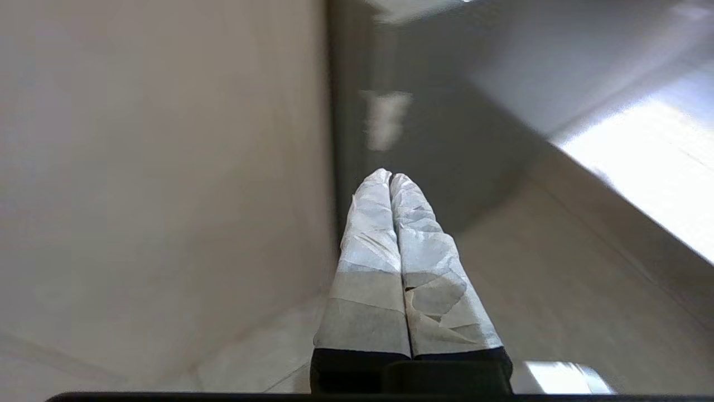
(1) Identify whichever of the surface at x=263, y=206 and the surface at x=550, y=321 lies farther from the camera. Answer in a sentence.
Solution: The surface at x=550, y=321 is more distant.
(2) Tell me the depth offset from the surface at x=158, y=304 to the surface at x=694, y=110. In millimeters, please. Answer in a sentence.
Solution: The surface at x=694, y=110 sits 875 millimeters further back.
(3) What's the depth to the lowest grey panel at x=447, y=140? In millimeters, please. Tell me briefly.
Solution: 652 millimeters, roughly.
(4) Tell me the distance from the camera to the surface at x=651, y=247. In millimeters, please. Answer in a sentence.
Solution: It's roughly 1144 millimeters from the lens.
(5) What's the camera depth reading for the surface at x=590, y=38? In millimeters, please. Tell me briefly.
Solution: Roughly 730 millimeters from the viewpoint.
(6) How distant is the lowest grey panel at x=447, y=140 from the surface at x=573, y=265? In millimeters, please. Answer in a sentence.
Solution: The distance is about 741 millimeters.
